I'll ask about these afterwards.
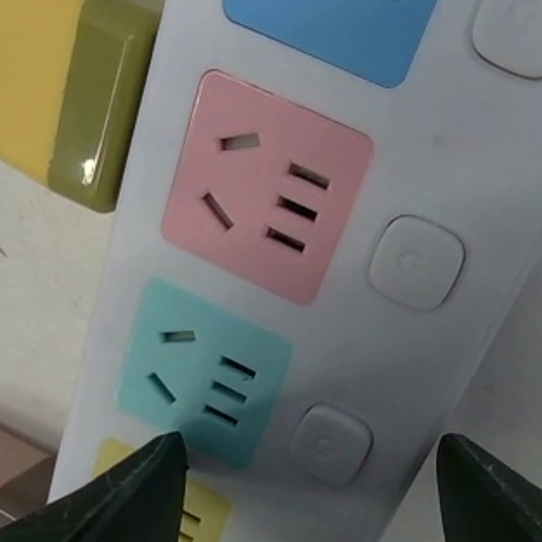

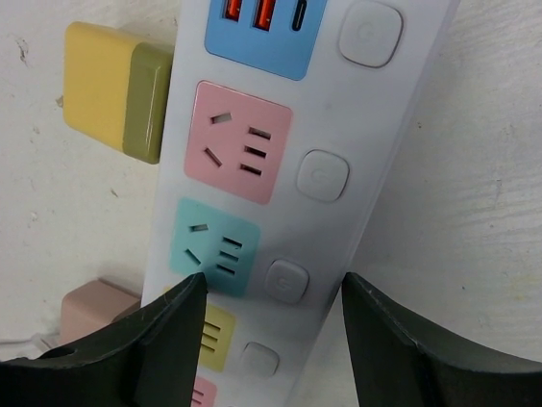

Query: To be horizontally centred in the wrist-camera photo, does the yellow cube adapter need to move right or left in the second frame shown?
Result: right
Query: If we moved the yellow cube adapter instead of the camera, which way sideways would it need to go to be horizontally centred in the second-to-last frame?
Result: right
